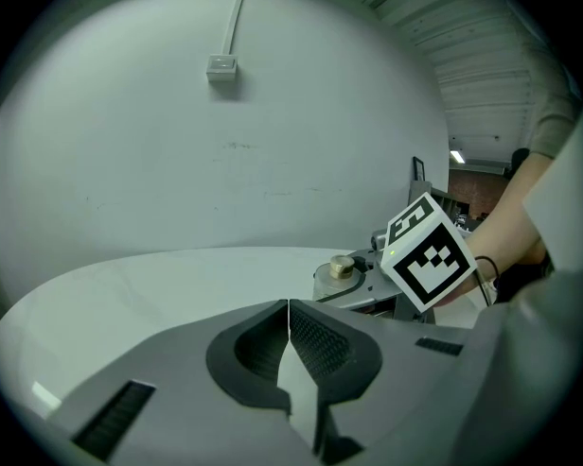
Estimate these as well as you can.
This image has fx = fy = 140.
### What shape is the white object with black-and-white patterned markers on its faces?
It is shaped like a cube.

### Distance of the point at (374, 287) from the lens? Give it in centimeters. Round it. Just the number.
12

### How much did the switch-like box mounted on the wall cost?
The photo can't show its price.

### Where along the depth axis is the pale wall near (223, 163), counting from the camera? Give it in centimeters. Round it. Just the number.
37

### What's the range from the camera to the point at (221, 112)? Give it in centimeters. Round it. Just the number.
32

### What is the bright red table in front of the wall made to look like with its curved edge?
The table with the curved edge is white, not red.

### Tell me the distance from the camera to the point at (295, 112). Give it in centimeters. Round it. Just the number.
39

